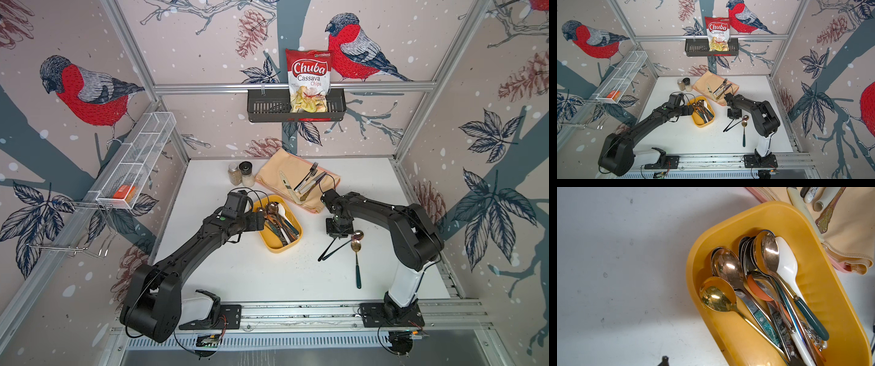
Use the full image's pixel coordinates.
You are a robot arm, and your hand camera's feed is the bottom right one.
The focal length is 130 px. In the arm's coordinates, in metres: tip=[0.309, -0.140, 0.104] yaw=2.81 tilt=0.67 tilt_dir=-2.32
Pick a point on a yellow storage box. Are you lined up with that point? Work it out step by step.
Yellow storage box: at (834, 300)
Going straight down, the gripper lands at: (720, 352)
Error right in the image ≈ 0.159 m
Error up in the image ≈ 0.047 m
Image right, in the arm's axes = (cos(yaw), sin(yaw)) = (cos(2.81), sin(2.81)) = (-0.946, 0.326)
Image up, in the arm's axes = (-sin(yaw), cos(yaw)) = (-0.326, -0.946)
Move = error right * image right + error up * image up = 0.159 * (-0.946, 0.326) + 0.047 * (-0.326, -0.946) = (-0.166, 0.007) m
Target = tip + move = (0.309, -0.140) + (-0.166, 0.007) = (0.143, -0.133) m
Distance to move = sqrt((-0.166)^2 + 0.007^2) = 0.166 m
Lined up (within 0.02 m)? 0.166 >= 0.02, so no
